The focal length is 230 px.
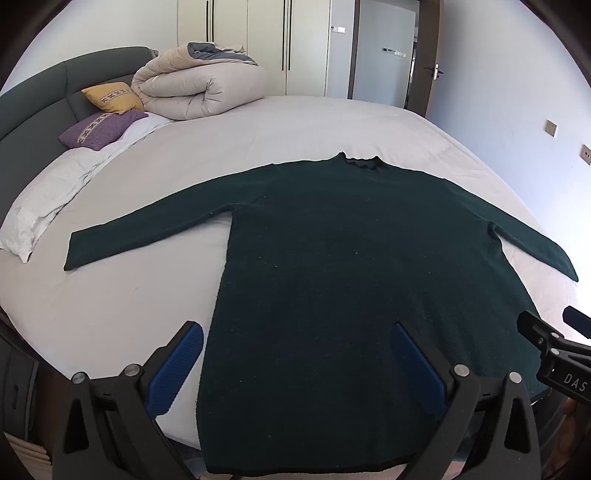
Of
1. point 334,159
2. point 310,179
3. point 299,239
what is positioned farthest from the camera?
point 334,159

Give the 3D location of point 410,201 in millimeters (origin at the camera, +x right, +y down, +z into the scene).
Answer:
(203, -99, 363)

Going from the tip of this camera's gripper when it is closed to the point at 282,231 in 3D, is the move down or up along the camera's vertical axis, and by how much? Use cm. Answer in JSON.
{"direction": "up", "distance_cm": 6.9}

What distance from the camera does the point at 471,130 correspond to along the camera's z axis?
128.4 cm

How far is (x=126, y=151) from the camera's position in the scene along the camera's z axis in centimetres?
62.8

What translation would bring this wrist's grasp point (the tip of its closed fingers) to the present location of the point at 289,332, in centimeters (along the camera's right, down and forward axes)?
(-0.7, 3.7, 7.6)

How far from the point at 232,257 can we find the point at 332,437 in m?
0.224

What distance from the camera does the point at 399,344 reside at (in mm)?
97

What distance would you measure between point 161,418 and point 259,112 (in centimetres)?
106.7

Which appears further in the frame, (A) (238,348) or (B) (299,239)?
(B) (299,239)

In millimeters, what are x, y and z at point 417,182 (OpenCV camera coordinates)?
(255, -158, 418)

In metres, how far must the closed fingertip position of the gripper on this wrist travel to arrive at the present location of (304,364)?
0.081

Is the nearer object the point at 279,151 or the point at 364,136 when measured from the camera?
the point at 279,151

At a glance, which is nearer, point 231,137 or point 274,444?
point 274,444

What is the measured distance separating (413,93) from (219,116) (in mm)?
2311

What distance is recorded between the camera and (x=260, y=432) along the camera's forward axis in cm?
14.1

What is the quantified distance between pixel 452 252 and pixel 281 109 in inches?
37.98

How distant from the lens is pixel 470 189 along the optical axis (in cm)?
44.5

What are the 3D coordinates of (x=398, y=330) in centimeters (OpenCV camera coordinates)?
(4.9, 3.6, 9.9)

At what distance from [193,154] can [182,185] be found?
0.577ft

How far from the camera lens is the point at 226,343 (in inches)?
7.73

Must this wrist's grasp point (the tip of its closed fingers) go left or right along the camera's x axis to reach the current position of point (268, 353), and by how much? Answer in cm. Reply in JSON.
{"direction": "left", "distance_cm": 2.6}

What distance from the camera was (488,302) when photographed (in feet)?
0.709

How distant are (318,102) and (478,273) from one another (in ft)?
4.040

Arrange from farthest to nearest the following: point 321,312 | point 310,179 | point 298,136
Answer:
point 298,136 → point 310,179 → point 321,312

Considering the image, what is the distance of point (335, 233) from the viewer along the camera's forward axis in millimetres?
303

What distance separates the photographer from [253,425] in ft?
0.476
